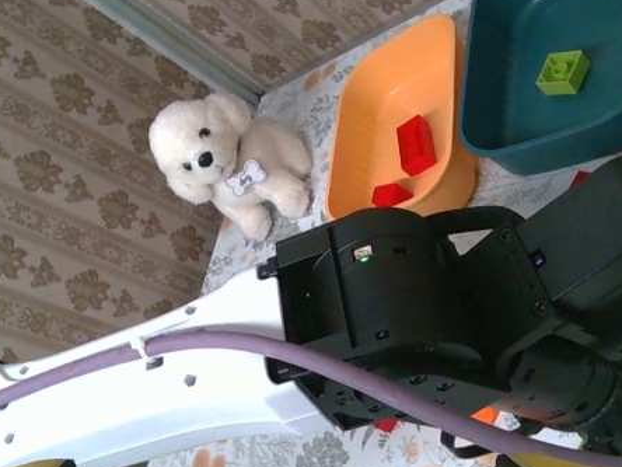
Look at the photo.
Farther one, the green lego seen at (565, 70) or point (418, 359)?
the green lego seen at (565, 70)

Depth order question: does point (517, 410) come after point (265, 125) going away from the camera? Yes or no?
no

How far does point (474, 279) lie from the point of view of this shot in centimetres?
approx. 23.3 cm

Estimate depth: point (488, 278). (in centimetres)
approx. 22.7 cm

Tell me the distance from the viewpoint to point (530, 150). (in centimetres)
approx. 45.8 cm

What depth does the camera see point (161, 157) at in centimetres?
approx. 71.5 cm

